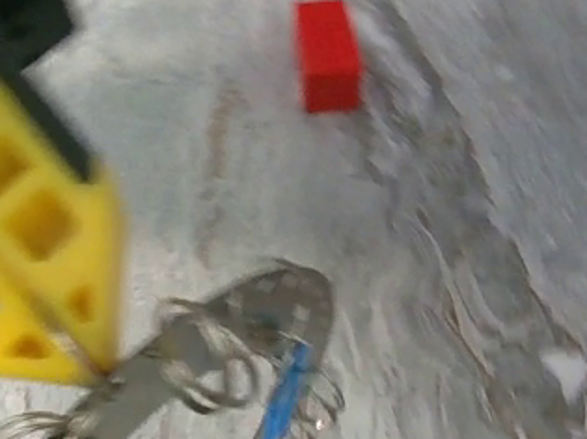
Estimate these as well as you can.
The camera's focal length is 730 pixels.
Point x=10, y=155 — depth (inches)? 4.9 in
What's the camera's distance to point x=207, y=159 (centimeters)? 37.8 cm
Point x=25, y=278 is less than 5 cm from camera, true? No
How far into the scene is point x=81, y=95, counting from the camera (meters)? 0.403 m
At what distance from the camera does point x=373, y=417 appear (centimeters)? 30.0 cm
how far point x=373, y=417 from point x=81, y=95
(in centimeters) 23.8 cm
